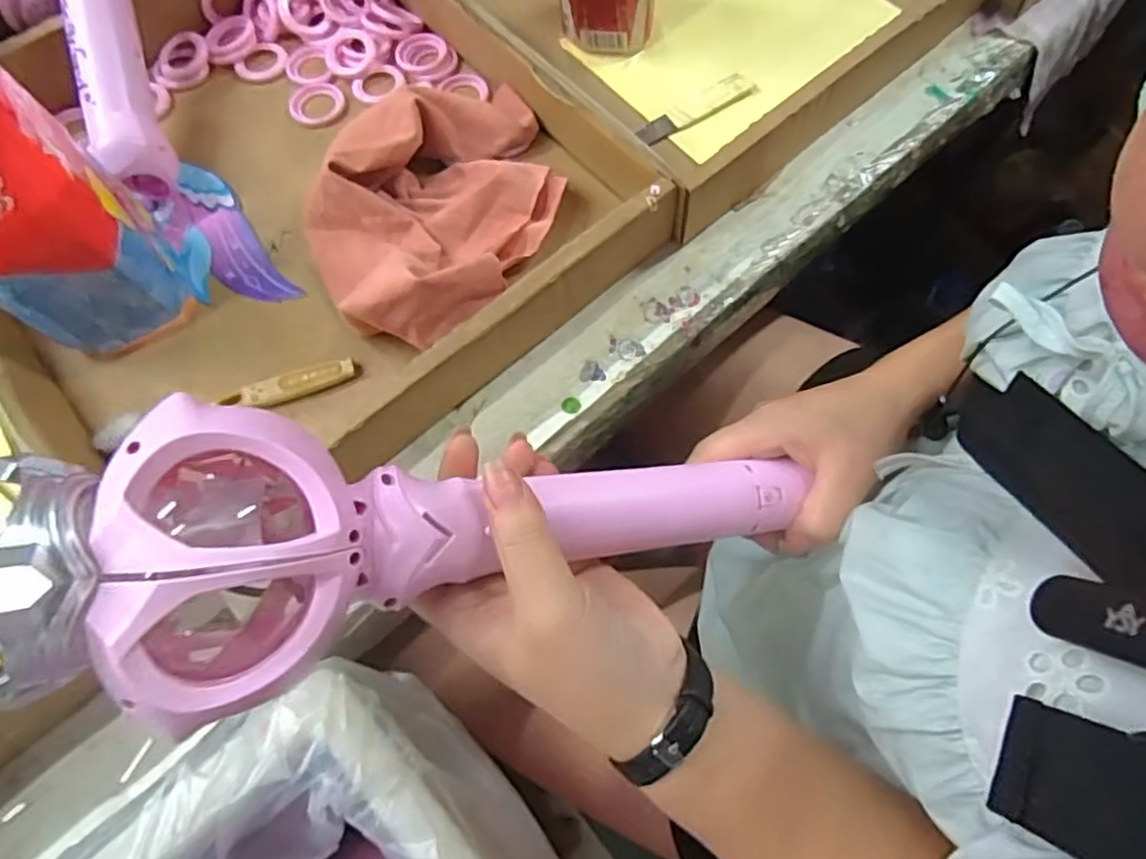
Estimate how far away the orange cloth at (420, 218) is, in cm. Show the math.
Endpoints: (422, 86), (422, 349)
Real size: about 15.9 cm
Size in the image = 349 - 86 = 263 px
Focal length: about 700 px
Distance = focal length * real size / size in the image = 700 * 15.9 / 263 = 42.3 cm
